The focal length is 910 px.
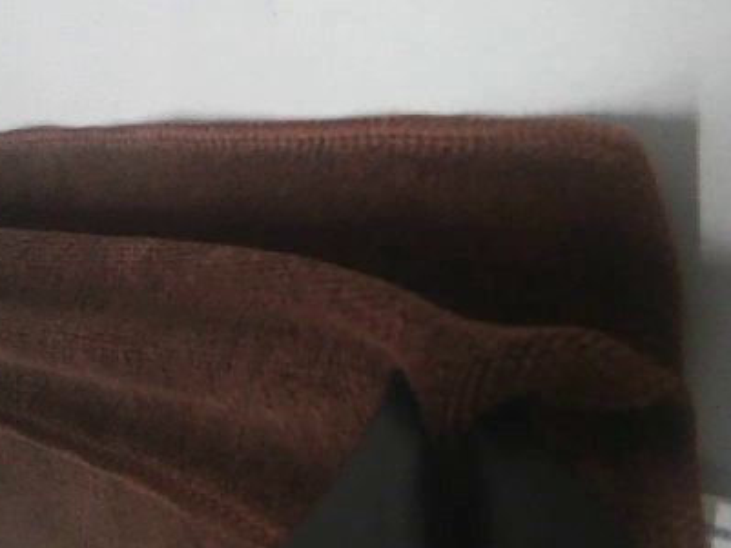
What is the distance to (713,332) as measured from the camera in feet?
0.434

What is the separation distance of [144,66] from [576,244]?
0.120 metres

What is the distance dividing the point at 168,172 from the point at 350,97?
51mm

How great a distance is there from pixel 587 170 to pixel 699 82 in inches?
0.81

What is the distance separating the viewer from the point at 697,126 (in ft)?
0.423

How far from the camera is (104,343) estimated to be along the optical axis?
0.664 ft

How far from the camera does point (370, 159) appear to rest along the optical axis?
0.163 metres

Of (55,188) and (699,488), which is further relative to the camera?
(55,188)

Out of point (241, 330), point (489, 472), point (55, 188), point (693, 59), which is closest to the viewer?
point (489, 472)

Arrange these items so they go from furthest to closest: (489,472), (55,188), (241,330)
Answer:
(55,188) → (241,330) → (489,472)

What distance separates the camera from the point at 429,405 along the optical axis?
10.6cm

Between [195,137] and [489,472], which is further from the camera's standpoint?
[195,137]

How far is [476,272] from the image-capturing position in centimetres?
15.0

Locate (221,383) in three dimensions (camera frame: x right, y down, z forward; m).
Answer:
(-0.027, 0.021, 0.180)

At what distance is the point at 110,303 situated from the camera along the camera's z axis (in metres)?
0.202

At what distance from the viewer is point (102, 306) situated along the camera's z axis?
203 millimetres

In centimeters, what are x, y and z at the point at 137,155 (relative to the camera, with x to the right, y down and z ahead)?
(-5.1, -2.7, 20.8)

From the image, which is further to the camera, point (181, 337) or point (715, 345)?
point (181, 337)

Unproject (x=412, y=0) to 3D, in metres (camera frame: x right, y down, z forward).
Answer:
(0.008, -0.049, 0.159)

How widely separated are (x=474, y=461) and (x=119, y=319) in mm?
122

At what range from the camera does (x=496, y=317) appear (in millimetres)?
148

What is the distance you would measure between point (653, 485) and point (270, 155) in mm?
94

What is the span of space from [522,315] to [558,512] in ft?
0.210
